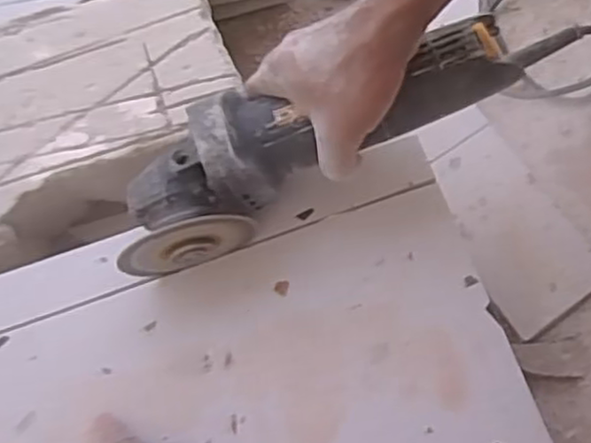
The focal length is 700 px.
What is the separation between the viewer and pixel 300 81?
42.9 centimetres

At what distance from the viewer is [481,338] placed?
460 mm

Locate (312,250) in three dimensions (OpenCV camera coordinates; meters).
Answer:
(0.015, 0.019, 0.499)

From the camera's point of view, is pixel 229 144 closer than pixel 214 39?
Yes

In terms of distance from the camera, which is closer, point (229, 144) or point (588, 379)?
point (229, 144)

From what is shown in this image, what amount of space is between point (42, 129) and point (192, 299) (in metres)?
0.189

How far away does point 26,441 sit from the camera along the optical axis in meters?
0.483

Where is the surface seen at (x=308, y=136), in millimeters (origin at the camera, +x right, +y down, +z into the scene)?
(11, -55, 451)

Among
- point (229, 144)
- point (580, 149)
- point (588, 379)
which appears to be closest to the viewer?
point (229, 144)

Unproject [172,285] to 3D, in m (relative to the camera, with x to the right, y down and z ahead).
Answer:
(-0.080, 0.042, 0.504)

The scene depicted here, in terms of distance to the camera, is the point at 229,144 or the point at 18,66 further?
the point at 18,66

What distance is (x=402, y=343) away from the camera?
18.37 inches

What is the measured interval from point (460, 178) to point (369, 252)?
0.153 meters

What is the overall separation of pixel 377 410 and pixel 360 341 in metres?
0.045

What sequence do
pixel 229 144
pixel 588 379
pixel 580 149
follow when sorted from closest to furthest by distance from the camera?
pixel 229 144, pixel 588 379, pixel 580 149

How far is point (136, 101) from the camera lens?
0.573 metres

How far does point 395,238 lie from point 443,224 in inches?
1.42

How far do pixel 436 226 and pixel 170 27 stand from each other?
0.278 meters

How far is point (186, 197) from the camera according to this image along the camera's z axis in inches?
18.32

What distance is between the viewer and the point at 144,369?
48.7 cm

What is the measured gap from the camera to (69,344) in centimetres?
50.0

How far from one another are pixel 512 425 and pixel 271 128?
0.243 metres

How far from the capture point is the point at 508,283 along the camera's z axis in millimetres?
569
